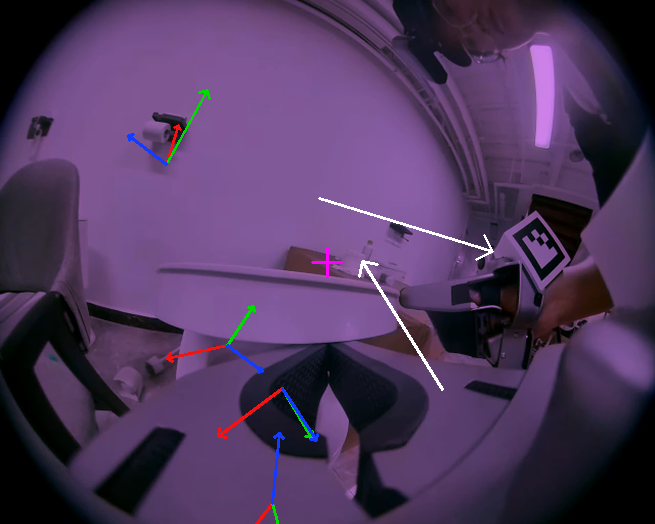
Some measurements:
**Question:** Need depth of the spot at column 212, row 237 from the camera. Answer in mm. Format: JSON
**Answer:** {"answer_mm": 671}

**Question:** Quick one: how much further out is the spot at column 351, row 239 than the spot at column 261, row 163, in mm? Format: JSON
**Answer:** {"answer_mm": 448}

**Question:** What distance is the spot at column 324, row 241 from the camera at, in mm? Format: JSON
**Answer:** {"answer_mm": 1018}

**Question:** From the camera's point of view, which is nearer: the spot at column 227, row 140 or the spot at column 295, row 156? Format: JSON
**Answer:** {"answer": "spot at column 227, row 140"}

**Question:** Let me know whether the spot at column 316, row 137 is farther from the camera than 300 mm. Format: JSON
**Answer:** {"answer": true}

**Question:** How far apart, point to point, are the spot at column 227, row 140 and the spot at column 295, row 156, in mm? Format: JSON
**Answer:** {"answer_mm": 365}

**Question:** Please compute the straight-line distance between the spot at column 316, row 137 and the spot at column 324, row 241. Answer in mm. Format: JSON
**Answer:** {"answer_mm": 653}

